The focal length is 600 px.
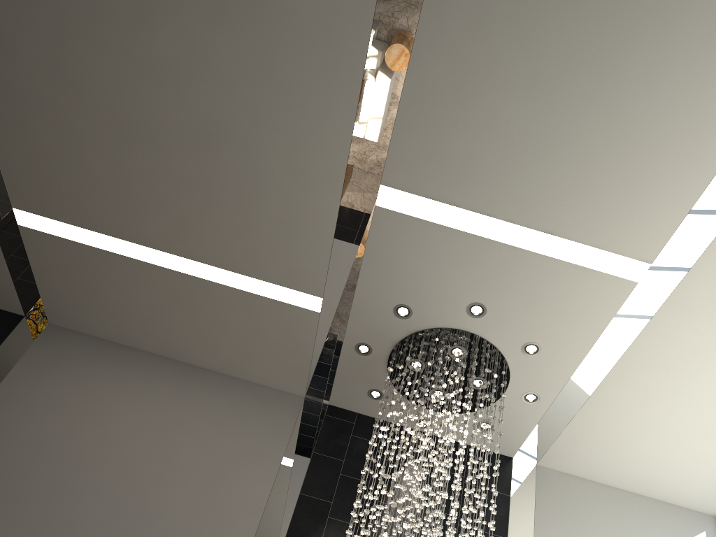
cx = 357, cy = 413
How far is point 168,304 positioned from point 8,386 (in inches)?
78.5

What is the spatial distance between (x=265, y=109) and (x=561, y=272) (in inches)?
110

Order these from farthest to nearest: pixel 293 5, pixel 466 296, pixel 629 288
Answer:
1. pixel 466 296
2. pixel 629 288
3. pixel 293 5

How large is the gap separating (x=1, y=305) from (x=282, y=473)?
3983 mm

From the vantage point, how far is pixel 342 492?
6.61 meters

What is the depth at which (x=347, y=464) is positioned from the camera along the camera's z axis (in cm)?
684

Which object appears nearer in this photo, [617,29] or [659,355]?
[617,29]

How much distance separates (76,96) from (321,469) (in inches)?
163

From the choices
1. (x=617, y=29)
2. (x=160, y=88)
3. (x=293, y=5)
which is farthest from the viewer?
(x=160, y=88)

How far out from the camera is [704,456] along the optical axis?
6.59 metres

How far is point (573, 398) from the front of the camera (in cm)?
634

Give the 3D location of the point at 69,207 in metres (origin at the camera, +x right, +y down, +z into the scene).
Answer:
(-2.79, -1.99, 5.84)

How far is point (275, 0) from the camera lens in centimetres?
408

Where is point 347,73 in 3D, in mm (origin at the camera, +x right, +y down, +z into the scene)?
(-78, -2448, 4346)

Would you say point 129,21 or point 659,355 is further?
point 659,355

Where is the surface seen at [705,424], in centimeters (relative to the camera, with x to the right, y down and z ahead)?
(359, 12, 623)

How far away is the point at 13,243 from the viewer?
6.37 meters

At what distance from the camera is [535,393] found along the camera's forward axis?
640 cm

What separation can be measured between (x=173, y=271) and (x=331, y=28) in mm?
2924

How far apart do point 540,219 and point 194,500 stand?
13.9ft

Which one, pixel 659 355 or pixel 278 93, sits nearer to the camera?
pixel 278 93

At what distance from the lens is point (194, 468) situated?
21.2ft

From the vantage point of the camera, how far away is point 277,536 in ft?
20.2
